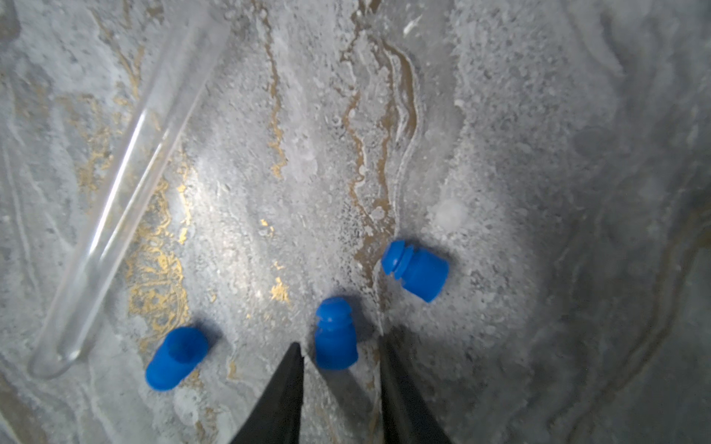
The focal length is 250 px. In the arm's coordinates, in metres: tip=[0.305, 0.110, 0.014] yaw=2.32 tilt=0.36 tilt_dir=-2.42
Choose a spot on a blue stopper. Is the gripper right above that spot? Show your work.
Blue stopper: pixel (181, 352)
Going straight down, the gripper lands at: (346, 359)
Offset right in the image: about -0.062 m
Offset up in the image: about 0.002 m
Image right, in the arm's axes = (cos(yaw), sin(yaw)) = (cos(2.32), sin(2.32)) = (-0.681, 0.732)
Image up, in the arm's axes = (-sin(yaw), cos(yaw)) = (-0.732, -0.681)
Move = offset right * image right + offset up * image up = -0.062 * (-0.681, 0.732) + 0.002 * (-0.732, -0.681) = (0.041, -0.047) m
Goal = tip + move = (0.305, 0.110) + (0.041, -0.047) = (0.346, 0.063) m
Distance to move = sqrt(0.041^2 + (-0.047)^2) = 0.062 m
Lined up (within 0.02 m)? 0.062 >= 0.02, so no
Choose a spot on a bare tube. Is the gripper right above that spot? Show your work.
Bare tube: pixel (198, 33)
Going straight down, the gripper lands at: (346, 359)
Offset right in the image: about -0.055 m
Offset up in the image: about 0.114 m
Image right, in the arm's axes = (cos(yaw), sin(yaw)) = (cos(2.32), sin(2.32)) = (-0.681, 0.732)
Image up, in the arm's axes = (-sin(yaw), cos(yaw)) = (-0.732, -0.681)
Move = offset right * image right + offset up * image up = -0.055 * (-0.681, 0.732) + 0.114 * (-0.732, -0.681) = (-0.046, -0.118) m
Goal = tip + move = (0.305, 0.110) + (-0.046, -0.118) = (0.259, -0.008) m
Distance to move = sqrt((-0.046)^2 + (-0.118)^2) = 0.127 m
Lined up (within 0.02 m)? 0.127 >= 0.02, so no
